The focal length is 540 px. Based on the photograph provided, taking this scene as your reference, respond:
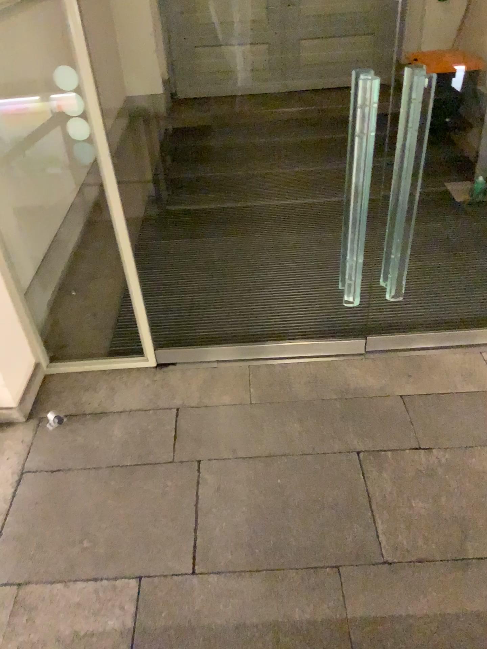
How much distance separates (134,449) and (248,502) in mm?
663

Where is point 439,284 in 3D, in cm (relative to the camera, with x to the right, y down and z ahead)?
(134, -23, 366)

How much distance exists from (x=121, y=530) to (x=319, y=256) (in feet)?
8.22

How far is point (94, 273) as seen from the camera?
13.2 ft

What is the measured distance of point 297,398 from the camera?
292cm

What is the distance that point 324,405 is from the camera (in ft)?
9.39

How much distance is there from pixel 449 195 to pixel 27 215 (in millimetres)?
3530

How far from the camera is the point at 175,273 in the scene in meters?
4.05

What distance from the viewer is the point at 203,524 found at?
7.63 feet

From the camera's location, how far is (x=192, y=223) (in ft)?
15.1

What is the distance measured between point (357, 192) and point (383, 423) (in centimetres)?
117

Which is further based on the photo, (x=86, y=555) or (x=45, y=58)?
(x=45, y=58)

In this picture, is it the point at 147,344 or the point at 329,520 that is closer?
the point at 329,520

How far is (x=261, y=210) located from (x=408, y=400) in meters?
2.45

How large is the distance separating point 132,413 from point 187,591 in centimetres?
104

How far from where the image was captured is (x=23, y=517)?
7.92 ft

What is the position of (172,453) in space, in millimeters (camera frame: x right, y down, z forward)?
(-347, 677, 2658)

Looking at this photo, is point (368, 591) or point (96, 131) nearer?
point (368, 591)

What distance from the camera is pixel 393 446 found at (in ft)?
8.59

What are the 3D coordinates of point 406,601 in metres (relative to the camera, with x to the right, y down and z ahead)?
(0.62, 1.07, 2.03)

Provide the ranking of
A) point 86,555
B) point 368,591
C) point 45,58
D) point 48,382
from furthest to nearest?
point 45,58 > point 48,382 > point 86,555 > point 368,591

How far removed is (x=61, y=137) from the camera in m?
4.09

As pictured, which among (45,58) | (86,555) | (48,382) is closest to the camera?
(86,555)
